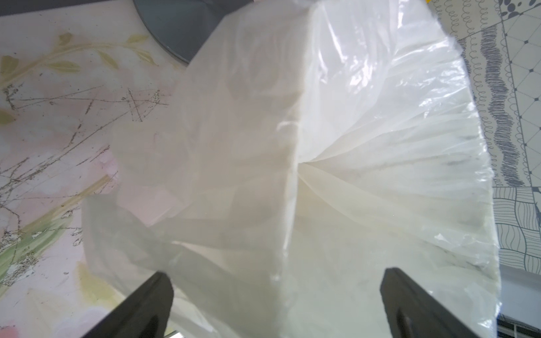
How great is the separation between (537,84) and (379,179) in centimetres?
55.4

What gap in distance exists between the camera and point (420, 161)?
0.696 ft

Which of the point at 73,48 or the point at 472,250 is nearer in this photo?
the point at 472,250

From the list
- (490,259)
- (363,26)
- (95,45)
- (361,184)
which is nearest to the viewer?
(363,26)

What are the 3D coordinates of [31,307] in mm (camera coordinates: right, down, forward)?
(-236, 127, 236)

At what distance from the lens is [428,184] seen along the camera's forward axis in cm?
20.8

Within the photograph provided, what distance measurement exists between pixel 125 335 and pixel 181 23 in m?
0.375

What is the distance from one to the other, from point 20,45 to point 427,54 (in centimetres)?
39.9

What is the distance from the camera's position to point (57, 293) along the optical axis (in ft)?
0.808

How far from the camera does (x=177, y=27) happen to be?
0.328 meters

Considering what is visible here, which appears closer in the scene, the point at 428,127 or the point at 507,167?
the point at 428,127

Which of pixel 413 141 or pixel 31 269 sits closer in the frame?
pixel 413 141

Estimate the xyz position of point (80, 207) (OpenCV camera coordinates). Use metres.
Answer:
(-0.213, 0.040, 0.260)

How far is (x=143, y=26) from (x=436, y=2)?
2.460 ft

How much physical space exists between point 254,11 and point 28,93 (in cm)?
30.8

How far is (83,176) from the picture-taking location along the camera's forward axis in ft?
0.864

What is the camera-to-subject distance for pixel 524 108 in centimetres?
48.3

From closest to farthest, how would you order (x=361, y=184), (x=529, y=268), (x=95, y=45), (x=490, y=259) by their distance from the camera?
(x=490, y=259) < (x=361, y=184) < (x=95, y=45) < (x=529, y=268)

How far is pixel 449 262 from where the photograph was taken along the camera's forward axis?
18.8 centimetres

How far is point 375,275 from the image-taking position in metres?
0.210

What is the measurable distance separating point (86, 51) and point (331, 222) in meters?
0.352

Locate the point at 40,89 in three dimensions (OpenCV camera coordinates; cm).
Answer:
(-25.3, -8.3, 24.9)

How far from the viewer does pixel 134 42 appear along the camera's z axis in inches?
11.87
